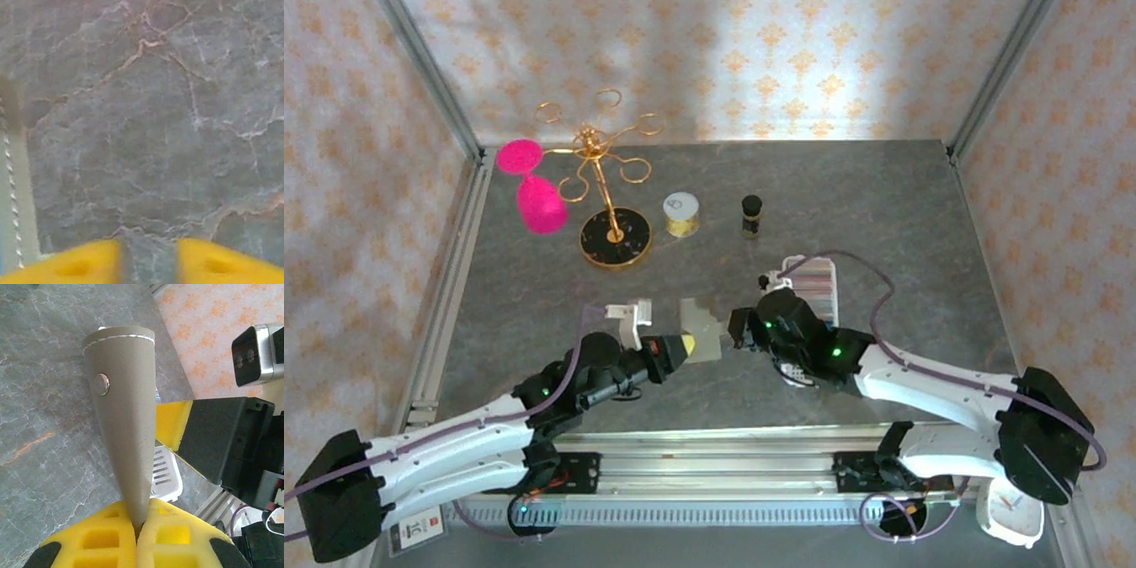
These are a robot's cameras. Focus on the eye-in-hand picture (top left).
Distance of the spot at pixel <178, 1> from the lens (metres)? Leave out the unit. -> 0.259
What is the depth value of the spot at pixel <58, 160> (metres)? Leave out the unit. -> 0.290
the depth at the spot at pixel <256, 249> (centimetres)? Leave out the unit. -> 22.0
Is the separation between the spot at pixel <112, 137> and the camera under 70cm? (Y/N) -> Y
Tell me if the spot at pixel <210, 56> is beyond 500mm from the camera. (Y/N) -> N
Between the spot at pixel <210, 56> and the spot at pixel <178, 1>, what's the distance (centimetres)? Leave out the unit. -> 3.6
